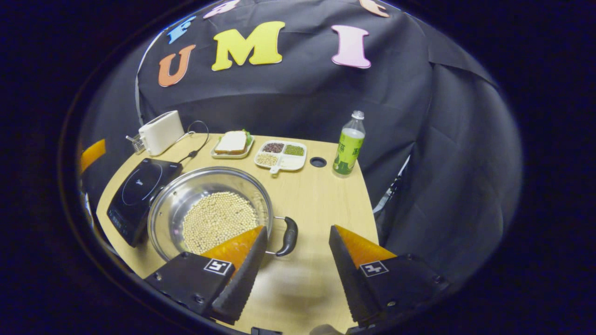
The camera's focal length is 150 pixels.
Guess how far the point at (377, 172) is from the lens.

approx. 31.4 inches

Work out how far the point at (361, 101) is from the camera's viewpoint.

approx. 21.8 inches

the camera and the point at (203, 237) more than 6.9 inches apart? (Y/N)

Y

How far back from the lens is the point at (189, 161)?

approx. 17.8 inches

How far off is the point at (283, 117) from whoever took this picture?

approx. 26.0 inches

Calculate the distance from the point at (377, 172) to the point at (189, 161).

approx. 36.8 inches

